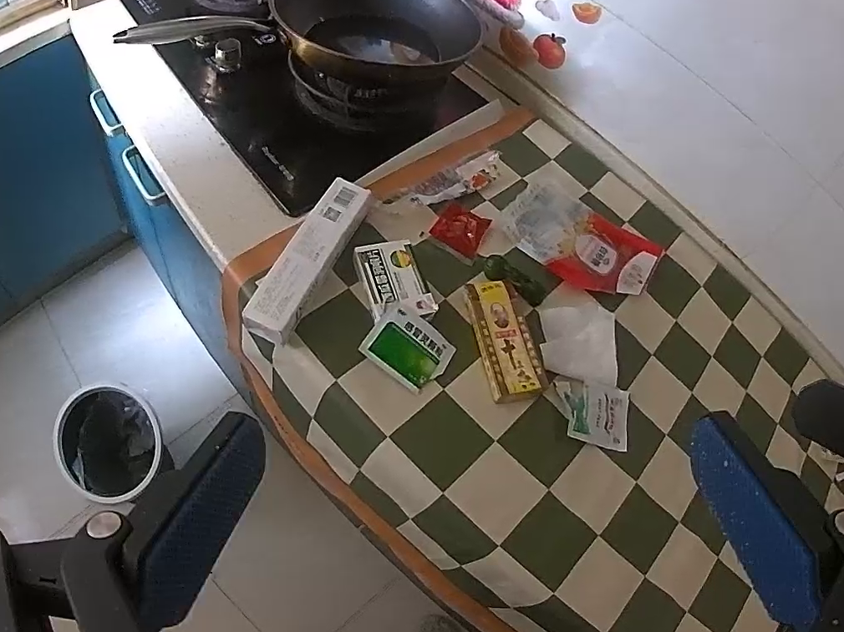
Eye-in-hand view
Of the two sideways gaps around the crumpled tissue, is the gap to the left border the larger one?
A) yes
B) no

A

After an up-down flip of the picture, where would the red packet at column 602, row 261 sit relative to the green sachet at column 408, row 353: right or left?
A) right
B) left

A

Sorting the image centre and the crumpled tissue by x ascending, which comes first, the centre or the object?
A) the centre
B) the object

A

